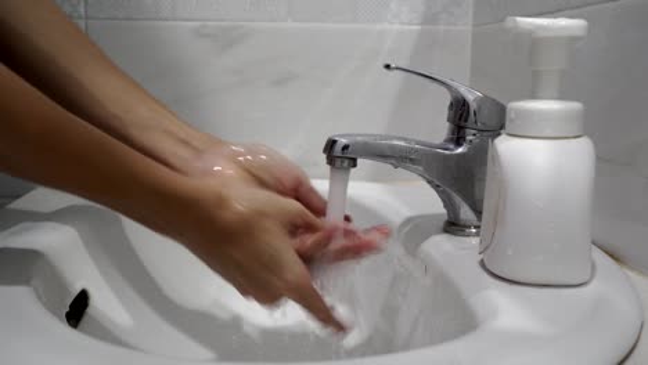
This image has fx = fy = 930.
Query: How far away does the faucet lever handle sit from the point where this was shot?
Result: 59.0 centimeters
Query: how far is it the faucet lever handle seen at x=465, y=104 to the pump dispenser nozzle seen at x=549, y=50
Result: 8.7 centimeters
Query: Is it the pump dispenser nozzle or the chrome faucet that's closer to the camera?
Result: the pump dispenser nozzle
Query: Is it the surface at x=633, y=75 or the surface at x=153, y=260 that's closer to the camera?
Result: the surface at x=633, y=75
